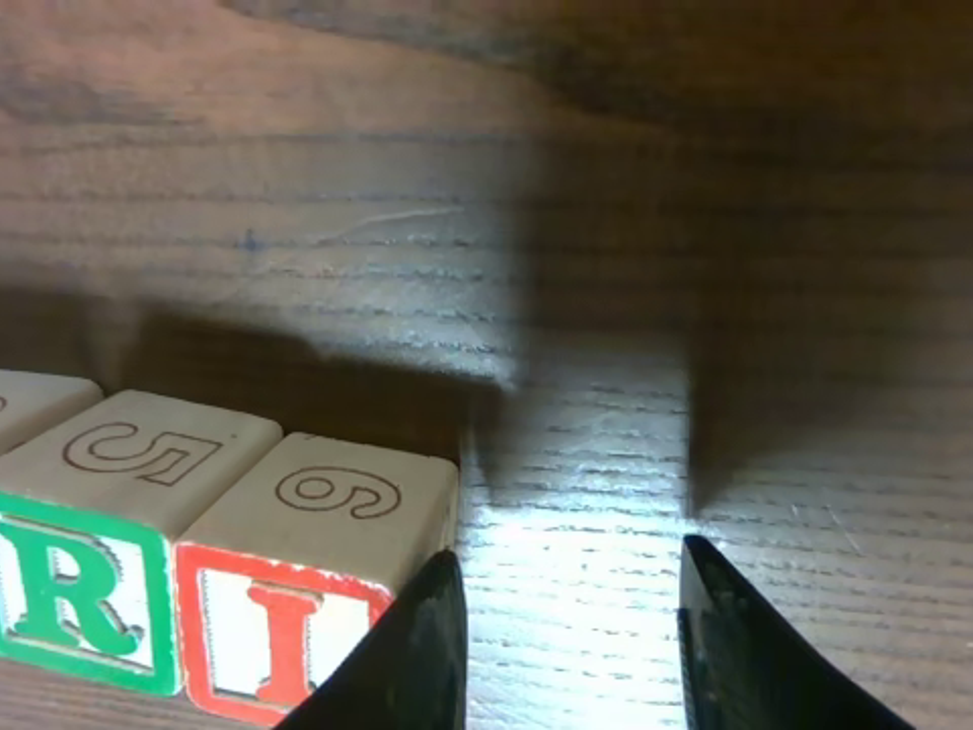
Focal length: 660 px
How far are the fingers' ends from the cube near (76, 509)? Answer: The distance from the fingertips to the cube near (76, 509) is 6.4 centimetres.
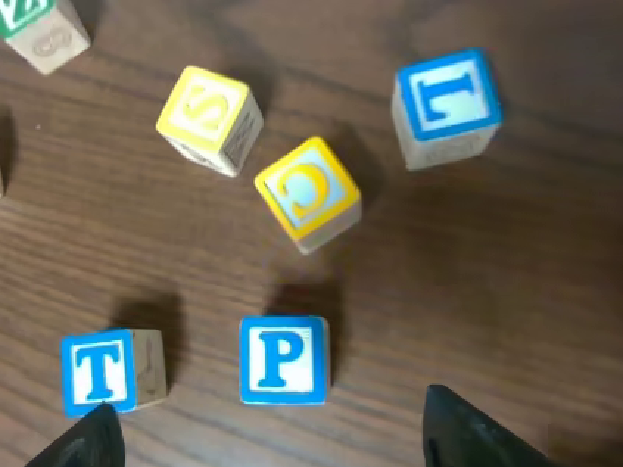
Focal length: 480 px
How far are the fingers' ends from the yellow-faced cube near (307, 184)? Answer: The distance from the fingertips to the yellow-faced cube near (307, 184) is 10.4 centimetres.
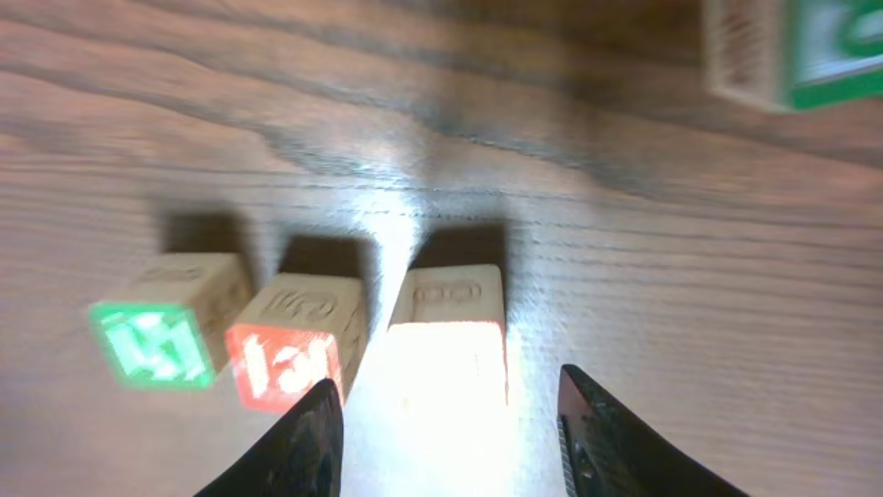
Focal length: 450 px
How far are the fingers' ends from the green-edged cube near (795, 49)? Answer: The distance from the fingertips to the green-edged cube near (795, 49) is 9.6 centimetres.
